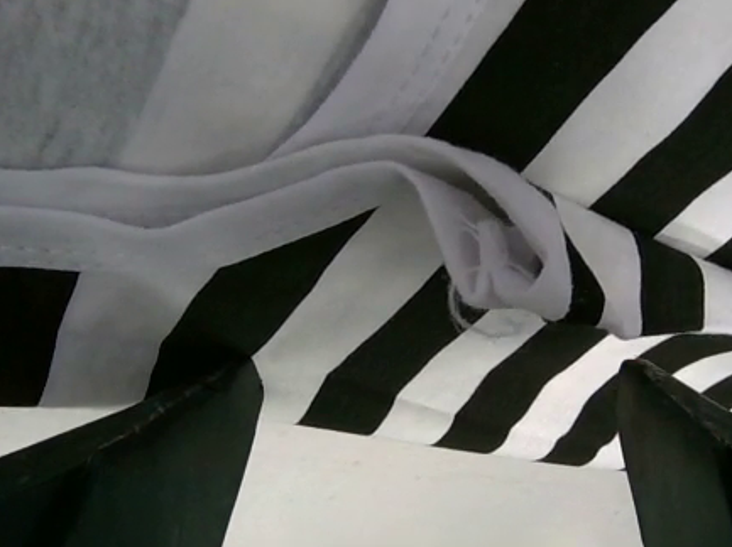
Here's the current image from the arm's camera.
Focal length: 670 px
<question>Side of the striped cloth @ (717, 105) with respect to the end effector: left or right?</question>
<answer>right</answer>
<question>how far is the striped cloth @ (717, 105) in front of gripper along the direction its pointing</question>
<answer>about 18mm</answer>
